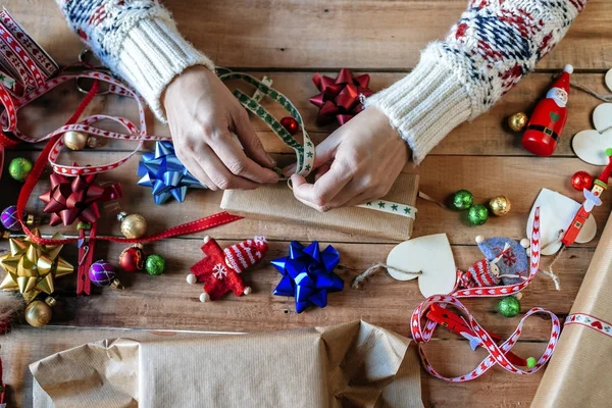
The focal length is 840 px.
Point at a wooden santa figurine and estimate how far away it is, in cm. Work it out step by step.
Position in the image: (549, 117)
Opposite edges: (534, 153), (569, 65)
Span in the image = sqrt((569 - 534)^2 + (153 - 65)^2) = 95 px
True span ≈ 10.0 cm
Depth = focal length * true span / span in the image = 840 * 10.0 / 95 = 88.4 cm
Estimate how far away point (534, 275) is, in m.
0.877
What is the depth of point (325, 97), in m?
0.902
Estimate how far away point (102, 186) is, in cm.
91.1
